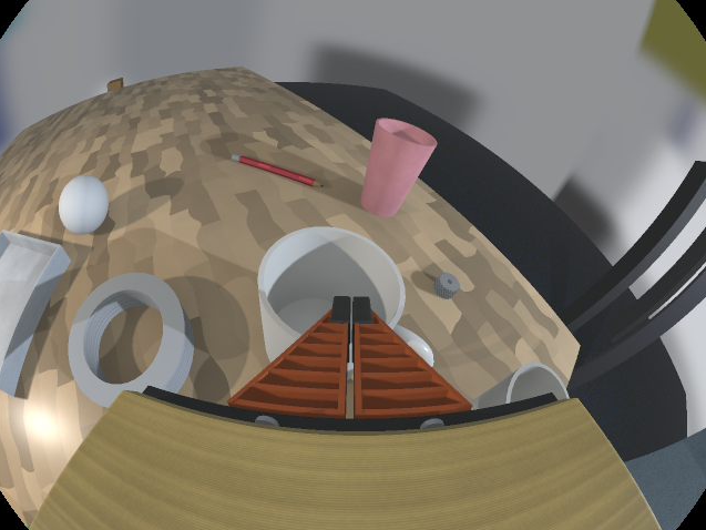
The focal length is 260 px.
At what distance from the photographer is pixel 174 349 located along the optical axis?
0.451ft

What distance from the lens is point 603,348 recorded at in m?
1.42

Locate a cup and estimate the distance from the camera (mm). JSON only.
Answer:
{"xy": [394, 164], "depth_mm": 255}

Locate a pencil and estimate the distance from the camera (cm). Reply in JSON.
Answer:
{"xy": [276, 170], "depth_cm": 31.9}

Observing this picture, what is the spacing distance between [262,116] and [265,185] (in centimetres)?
26.8

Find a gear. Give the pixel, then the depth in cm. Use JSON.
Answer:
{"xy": [446, 285], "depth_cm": 24.9}

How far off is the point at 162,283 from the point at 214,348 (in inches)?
2.58

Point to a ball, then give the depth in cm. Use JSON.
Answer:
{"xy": [83, 204], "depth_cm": 15.5}

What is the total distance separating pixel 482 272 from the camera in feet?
0.98

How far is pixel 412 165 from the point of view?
255 millimetres

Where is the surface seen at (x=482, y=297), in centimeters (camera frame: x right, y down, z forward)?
(14.8, 3.7, 27.1)

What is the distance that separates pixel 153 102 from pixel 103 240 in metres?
0.56

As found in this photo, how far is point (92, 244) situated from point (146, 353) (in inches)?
6.34

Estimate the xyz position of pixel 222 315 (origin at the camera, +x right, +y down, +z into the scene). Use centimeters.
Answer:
(-10.5, 4.0, 18.8)

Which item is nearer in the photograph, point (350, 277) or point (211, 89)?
point (350, 277)

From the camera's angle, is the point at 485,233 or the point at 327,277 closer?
the point at 327,277

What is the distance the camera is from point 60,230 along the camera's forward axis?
0.574 feet

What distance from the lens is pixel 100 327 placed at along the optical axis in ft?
0.45

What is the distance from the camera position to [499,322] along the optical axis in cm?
25.3

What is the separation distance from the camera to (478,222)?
1976mm

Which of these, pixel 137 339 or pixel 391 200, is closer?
pixel 137 339

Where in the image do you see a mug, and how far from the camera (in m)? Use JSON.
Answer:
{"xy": [323, 276], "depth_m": 0.193}
